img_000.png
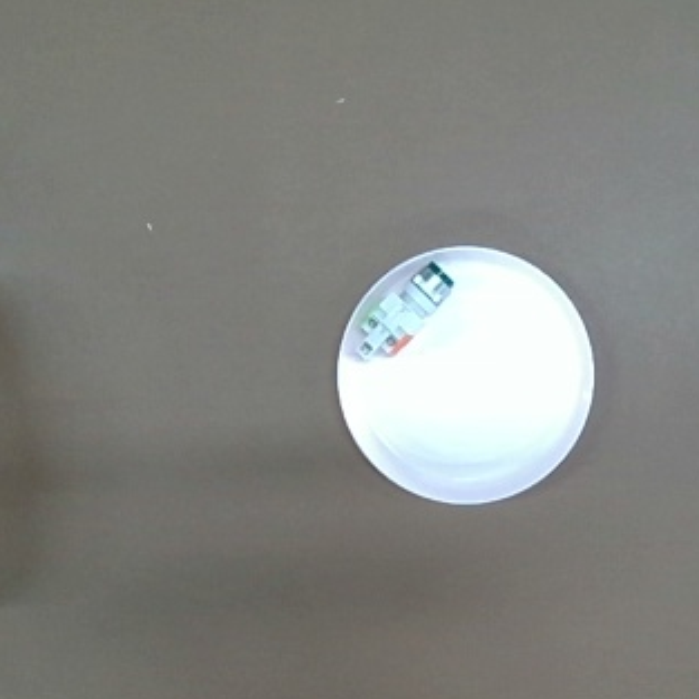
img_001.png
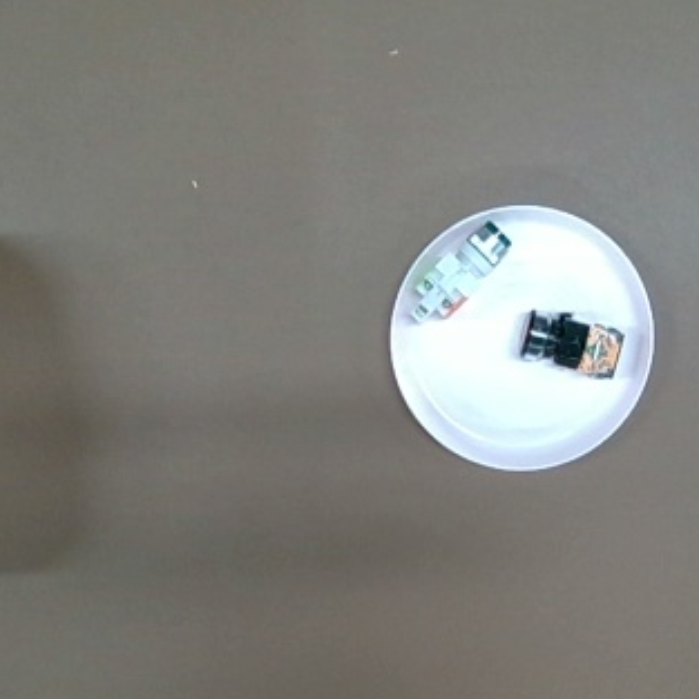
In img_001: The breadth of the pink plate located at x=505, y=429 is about 184 millimetres.
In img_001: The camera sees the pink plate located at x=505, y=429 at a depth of 634 millimetres.
